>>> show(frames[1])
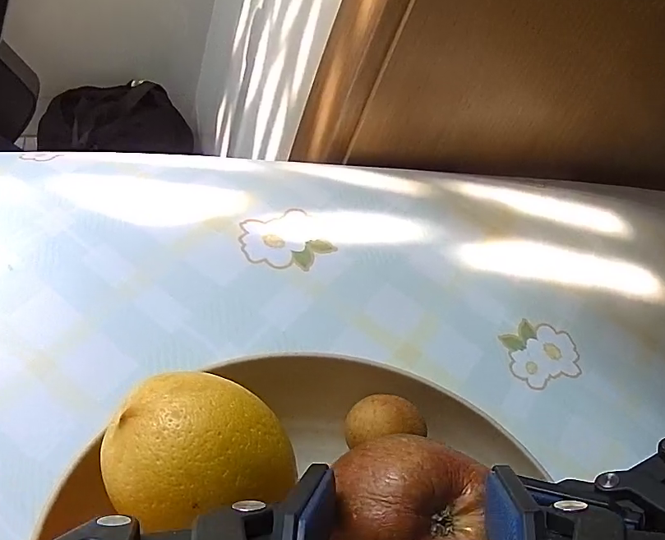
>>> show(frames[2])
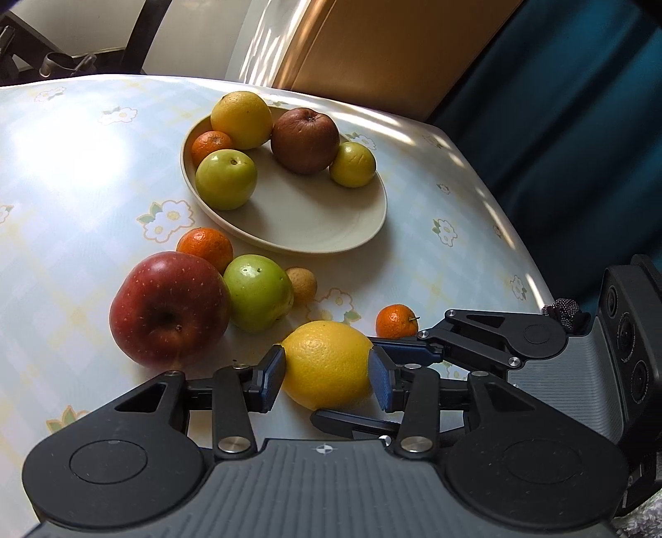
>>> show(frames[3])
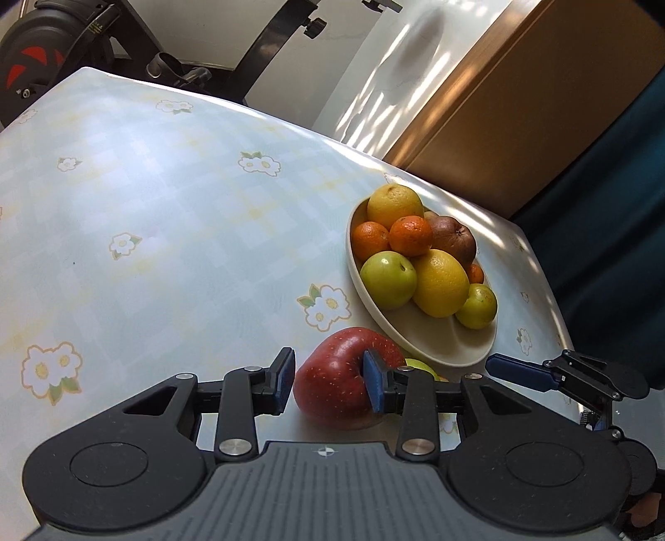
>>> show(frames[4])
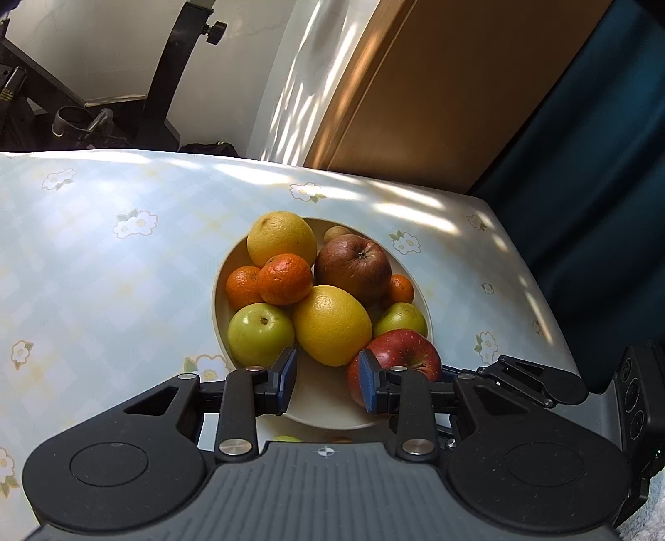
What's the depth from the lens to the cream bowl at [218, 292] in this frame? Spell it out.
twenty-two centimetres
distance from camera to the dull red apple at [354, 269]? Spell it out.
twenty-five centimetres
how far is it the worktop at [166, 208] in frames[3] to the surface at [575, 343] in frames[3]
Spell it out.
seventy-six centimetres
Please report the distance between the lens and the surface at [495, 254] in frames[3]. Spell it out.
forty-five centimetres
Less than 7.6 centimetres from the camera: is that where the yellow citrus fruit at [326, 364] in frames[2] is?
no
